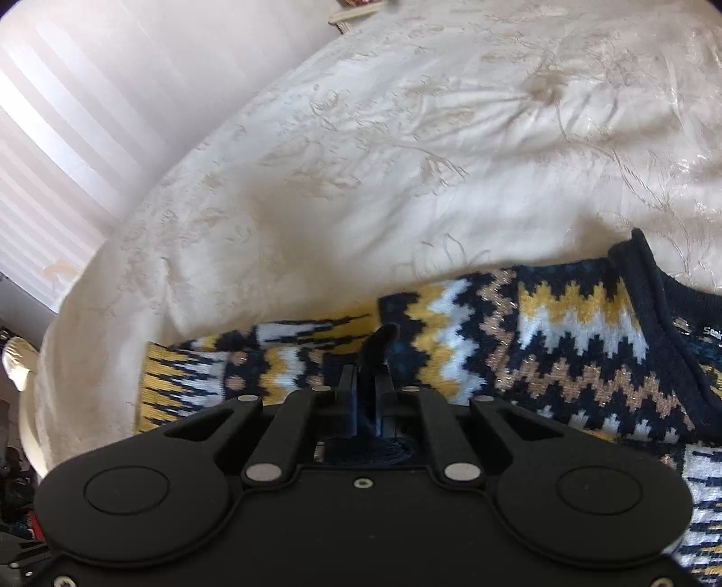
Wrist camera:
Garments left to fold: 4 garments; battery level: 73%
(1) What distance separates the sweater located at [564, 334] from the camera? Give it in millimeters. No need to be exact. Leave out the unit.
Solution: 141
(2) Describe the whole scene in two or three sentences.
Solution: A knitted garment with zigzag patterns in navy, yellow, white and a sparkly tan lies on a pale, shiny bedcover with a faint embroidered pattern. A black gripper reaches in from the bottom of the view, over the garment's sleeve. A pale striped wall is visible at the upper left.
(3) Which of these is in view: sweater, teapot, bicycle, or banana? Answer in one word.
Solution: Sweater
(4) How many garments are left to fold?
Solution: There are 4 garments left to fold.
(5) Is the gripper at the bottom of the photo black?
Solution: Yes, the gripper is black.
